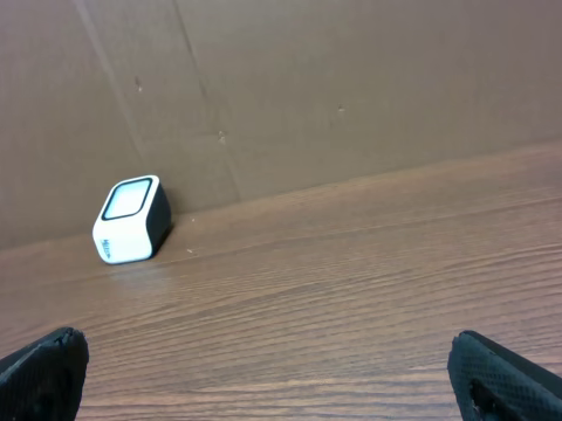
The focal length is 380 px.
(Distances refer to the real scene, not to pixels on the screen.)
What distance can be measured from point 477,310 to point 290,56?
40.8 cm

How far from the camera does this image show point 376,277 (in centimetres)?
39.1

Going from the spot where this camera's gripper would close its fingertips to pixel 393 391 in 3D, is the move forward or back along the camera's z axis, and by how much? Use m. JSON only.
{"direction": "forward", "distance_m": 0.179}

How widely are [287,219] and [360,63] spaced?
0.24m

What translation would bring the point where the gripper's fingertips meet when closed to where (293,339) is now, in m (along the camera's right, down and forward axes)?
(0.014, 0.082, 0.248)

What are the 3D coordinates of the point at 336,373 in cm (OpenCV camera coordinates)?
(4.4, 12.9, 30.0)

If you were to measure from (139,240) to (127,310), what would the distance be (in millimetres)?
120

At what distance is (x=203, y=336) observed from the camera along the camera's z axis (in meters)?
0.38

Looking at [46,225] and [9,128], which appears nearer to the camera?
[9,128]

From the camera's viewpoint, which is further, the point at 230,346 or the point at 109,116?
the point at 109,116

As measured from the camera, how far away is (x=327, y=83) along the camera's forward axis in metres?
0.56

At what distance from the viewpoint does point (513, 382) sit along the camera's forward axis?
72 mm

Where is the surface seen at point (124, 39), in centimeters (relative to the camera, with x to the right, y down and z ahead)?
(-23.2, -25.5, 55.4)

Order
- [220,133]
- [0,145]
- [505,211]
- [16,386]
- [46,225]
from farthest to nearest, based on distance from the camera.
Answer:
[46,225] > [0,145] > [220,133] > [505,211] > [16,386]

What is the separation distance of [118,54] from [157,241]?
290 mm

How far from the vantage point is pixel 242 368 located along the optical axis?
0.33m

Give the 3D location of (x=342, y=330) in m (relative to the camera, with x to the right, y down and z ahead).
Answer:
(0.054, 0.107, 0.339)

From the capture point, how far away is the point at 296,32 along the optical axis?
530mm

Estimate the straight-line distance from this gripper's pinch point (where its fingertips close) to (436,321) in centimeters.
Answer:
27.0

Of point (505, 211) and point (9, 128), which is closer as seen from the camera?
point (505, 211)

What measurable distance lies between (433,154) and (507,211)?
18.0cm

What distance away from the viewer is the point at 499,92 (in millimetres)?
542

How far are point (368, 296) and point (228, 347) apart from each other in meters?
0.14

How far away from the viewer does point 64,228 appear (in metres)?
0.73

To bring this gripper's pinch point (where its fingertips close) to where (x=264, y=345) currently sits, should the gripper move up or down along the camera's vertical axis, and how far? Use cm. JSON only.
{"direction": "down", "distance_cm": 8.9}

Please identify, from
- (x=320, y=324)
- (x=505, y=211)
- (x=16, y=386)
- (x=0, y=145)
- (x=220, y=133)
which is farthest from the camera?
(x=0, y=145)

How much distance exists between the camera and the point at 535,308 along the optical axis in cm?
30.9
